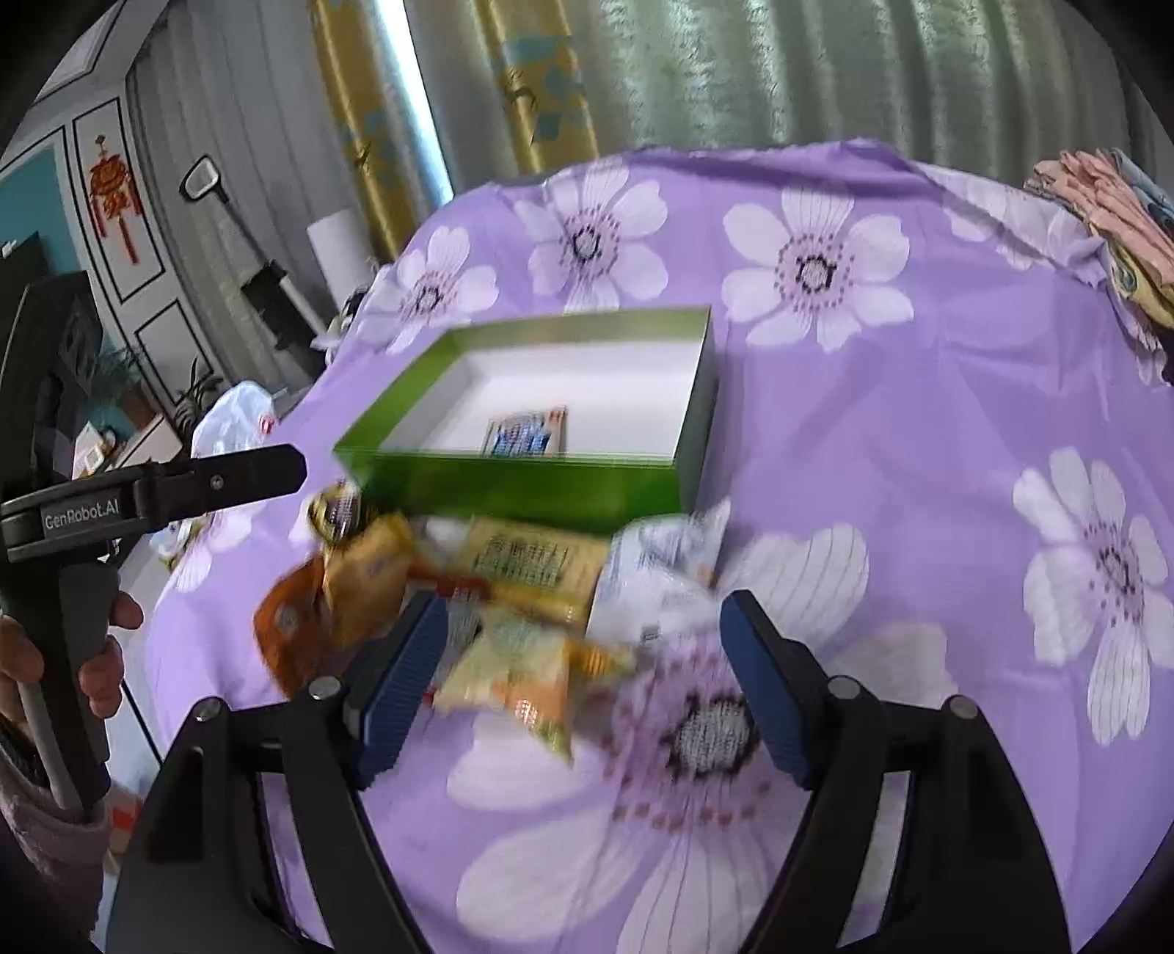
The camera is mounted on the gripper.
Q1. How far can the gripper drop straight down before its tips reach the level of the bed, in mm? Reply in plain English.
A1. The tips are 102 millimeters up.

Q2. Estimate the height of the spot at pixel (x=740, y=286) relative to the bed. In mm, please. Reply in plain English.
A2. It's 22 millimeters up.

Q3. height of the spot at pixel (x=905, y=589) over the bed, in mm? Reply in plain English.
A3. Its height is 0 millimeters.

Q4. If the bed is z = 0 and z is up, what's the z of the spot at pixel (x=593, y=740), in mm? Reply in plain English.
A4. It's 0 millimeters up.

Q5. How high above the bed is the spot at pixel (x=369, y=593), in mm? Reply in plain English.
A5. It's 17 millimeters up.

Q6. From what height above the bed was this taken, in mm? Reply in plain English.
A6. It's 215 millimeters up.

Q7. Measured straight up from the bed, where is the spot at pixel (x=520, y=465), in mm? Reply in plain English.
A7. Its height is 60 millimeters.

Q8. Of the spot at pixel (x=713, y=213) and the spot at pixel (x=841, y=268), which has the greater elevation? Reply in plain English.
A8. The spot at pixel (x=713, y=213) is higher.

